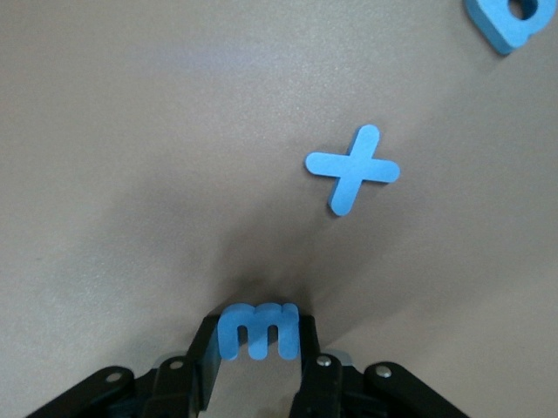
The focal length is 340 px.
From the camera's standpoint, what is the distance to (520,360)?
0.512 feet

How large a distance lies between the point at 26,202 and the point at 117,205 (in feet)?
0.13

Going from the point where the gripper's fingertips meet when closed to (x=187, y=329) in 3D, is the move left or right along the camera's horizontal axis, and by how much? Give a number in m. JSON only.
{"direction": "left", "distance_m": 0.032}

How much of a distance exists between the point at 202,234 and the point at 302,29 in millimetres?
93

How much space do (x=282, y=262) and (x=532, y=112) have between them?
0.12 meters

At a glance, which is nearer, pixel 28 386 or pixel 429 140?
pixel 429 140

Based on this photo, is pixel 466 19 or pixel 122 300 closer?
pixel 466 19

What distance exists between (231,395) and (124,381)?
0.07 m

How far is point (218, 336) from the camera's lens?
0.15 m

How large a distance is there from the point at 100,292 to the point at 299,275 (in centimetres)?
9.0

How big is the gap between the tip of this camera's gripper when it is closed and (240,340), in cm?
1.4

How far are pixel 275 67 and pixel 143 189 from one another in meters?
0.07

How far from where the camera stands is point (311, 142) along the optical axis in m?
0.14

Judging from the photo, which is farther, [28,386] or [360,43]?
[28,386]

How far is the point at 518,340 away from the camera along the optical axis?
0.506 ft

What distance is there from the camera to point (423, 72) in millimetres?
134

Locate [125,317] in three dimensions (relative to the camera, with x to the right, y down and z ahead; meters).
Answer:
(-0.071, 0.049, 0.153)

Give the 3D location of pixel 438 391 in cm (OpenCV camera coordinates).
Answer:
(7.5, 8.7, 15.9)

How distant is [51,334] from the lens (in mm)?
155

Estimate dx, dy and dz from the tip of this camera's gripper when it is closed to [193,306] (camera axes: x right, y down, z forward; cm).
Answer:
(-2.9, -1.6, -1.2)

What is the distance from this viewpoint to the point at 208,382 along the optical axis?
0.431 ft

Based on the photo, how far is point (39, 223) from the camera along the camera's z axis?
14.6 centimetres

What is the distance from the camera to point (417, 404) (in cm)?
9.3

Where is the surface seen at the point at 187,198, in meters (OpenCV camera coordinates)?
(-0.040, -0.005, 0.144)

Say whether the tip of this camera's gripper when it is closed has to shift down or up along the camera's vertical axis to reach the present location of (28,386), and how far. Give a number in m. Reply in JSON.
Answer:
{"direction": "down", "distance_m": 0.024}
